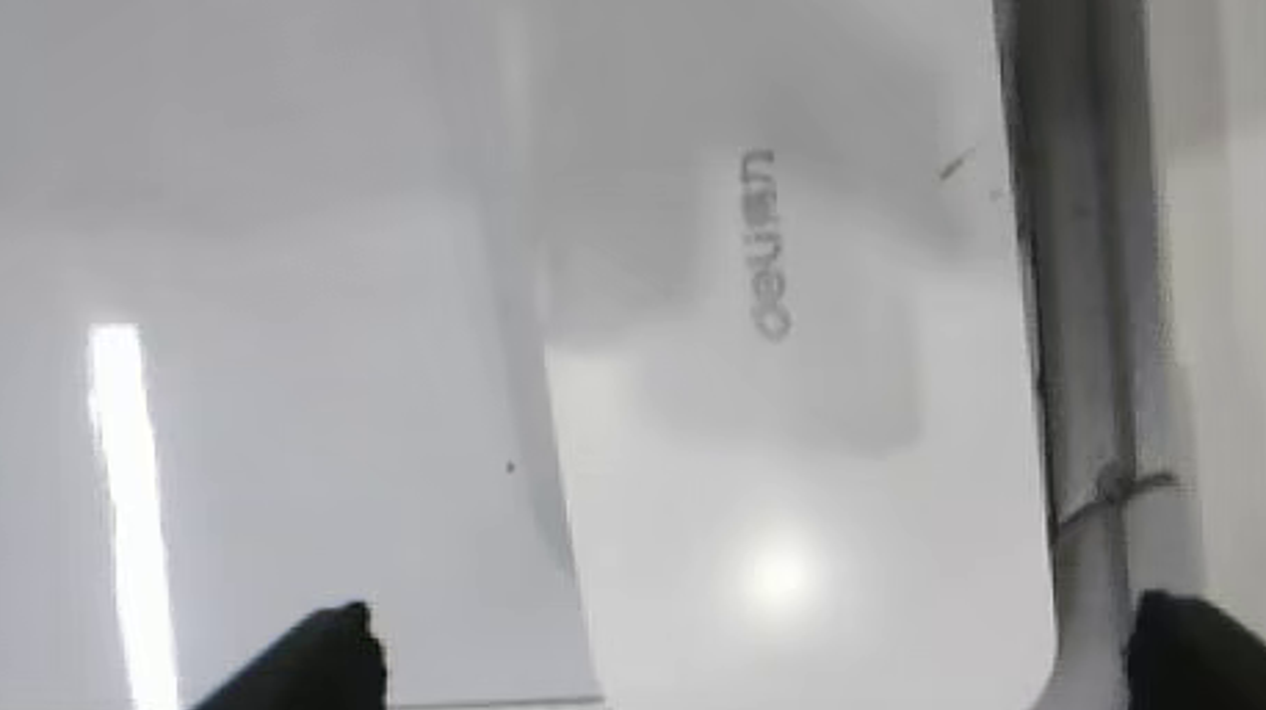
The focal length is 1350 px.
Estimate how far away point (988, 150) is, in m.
0.162
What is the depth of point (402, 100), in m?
0.204
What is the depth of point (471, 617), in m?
0.212
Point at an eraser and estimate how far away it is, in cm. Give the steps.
Position in the image: (783, 346)
Endpoints: (535, 291), (1011, 242)
Size in pixels = √((1011 − 535)² + (291 − 242)²) = 479 px
True size ≈ 6.0 cm
Depth = focal length × true size ÷ size in pixels = 1350 × 6.0 ÷ 479 = 16.9 cm
